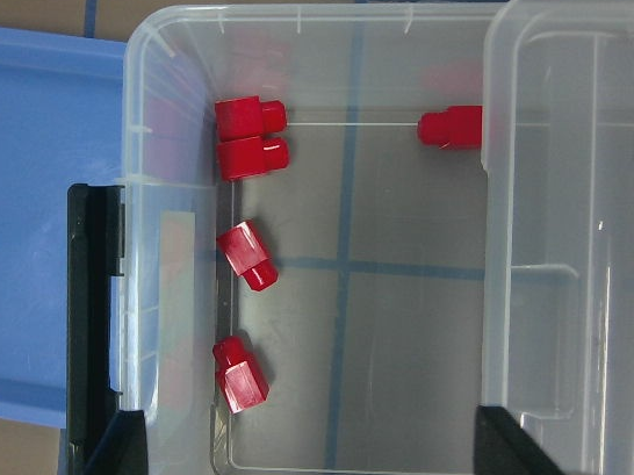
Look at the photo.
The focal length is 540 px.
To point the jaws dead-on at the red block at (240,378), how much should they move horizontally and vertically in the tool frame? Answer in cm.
You'd move 3.5 cm to the left and 9.7 cm down.

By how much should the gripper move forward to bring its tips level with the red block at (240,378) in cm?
The red block at (240,378) is 27.0 cm ahead.

